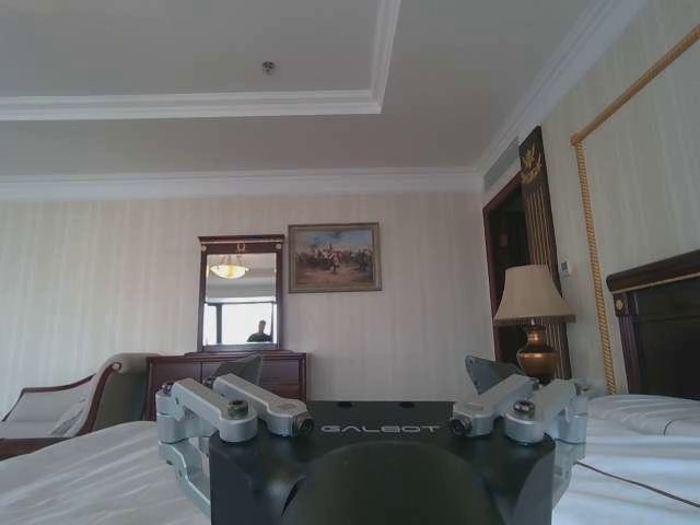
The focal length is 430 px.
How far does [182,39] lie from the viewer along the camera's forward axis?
238.8 centimetres

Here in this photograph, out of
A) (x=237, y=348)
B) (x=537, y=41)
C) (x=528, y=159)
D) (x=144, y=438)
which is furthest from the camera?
(x=237, y=348)

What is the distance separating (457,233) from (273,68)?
6.838 feet

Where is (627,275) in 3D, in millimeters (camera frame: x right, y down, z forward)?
(1213, 38, 1827)

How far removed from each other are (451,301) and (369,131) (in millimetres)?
1581

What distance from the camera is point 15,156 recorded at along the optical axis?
343.6 cm

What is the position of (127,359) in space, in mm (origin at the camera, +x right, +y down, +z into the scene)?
(-1488, 638, 2919)

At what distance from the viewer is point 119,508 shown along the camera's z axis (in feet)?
2.414

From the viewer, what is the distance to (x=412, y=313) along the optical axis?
368.1 centimetres

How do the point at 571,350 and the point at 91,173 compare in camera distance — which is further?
the point at 91,173

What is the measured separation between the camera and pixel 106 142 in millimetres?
3251

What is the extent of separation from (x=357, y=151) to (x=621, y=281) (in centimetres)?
225.3

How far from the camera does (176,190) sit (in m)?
3.872

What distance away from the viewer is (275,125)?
10.131 feet

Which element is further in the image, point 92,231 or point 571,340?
point 92,231

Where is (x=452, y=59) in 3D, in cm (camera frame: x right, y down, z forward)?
(61.6, -118.8, 244.7)

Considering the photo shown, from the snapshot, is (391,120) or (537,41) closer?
(537,41)

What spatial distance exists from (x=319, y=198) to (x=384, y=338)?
1366 millimetres

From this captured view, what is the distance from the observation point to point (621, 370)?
1.973m

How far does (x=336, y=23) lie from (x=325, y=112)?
688 millimetres

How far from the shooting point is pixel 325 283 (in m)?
3.715

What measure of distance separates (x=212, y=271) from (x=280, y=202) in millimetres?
850

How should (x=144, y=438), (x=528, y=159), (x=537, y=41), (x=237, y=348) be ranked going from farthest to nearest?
(x=237, y=348), (x=528, y=159), (x=537, y=41), (x=144, y=438)
